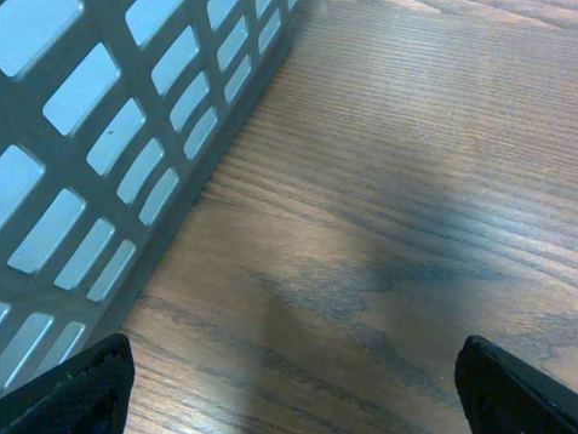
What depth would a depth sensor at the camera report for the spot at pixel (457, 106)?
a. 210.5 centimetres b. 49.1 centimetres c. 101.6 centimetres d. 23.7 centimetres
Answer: d
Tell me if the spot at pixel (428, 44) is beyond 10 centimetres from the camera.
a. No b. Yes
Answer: b
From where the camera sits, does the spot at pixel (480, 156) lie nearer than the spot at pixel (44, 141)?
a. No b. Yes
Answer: a
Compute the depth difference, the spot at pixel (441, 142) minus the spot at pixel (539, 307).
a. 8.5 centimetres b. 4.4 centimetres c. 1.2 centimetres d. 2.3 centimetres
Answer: b
